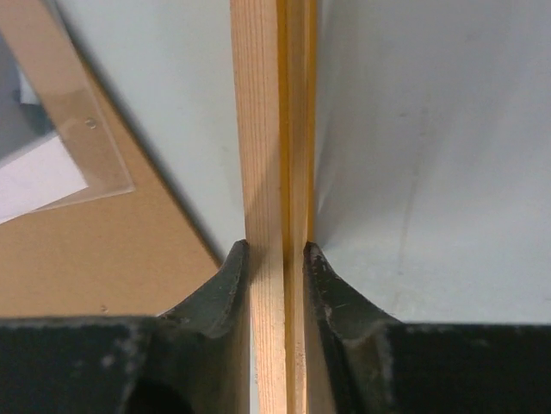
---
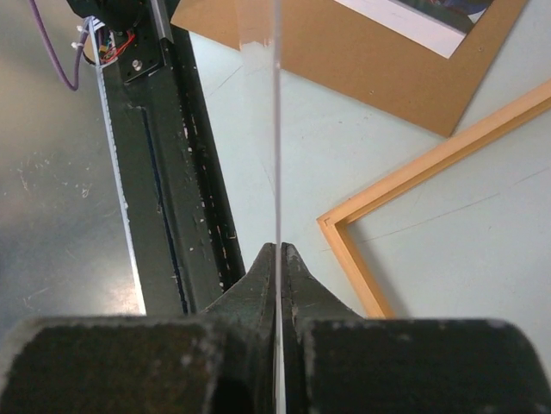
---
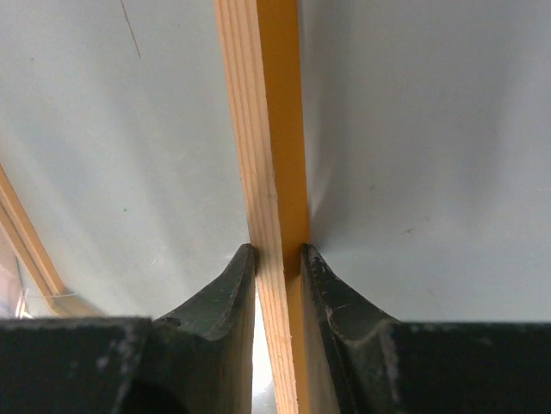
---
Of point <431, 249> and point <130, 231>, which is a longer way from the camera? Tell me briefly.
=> My answer is point <130, 231>.
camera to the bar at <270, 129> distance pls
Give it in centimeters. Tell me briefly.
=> Close to 10.8 cm.
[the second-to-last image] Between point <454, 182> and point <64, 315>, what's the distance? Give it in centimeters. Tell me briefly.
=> Approximately 54.6 cm.
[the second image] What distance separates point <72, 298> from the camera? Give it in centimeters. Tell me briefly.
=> 53.6 cm.
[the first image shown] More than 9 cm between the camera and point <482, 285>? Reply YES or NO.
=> YES
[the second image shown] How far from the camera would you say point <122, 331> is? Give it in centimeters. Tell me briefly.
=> Somewhere near 3.4 cm.
